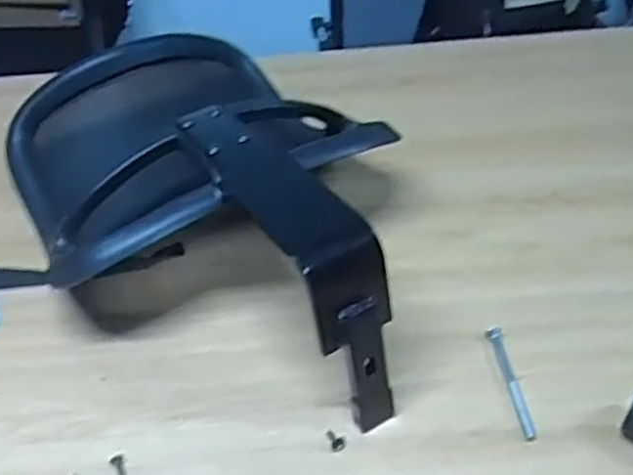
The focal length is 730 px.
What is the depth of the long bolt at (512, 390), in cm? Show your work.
Edge pixels: (491, 327), (530, 441)
True span: about 11.6 cm
Span in pixels = sqrt((530 - 491)^2 + (441 - 327)^2) = 120 px
Distance from the camera = focal length * true span / span in pixels = 730 * 11.6 / 120 = 70.6 cm
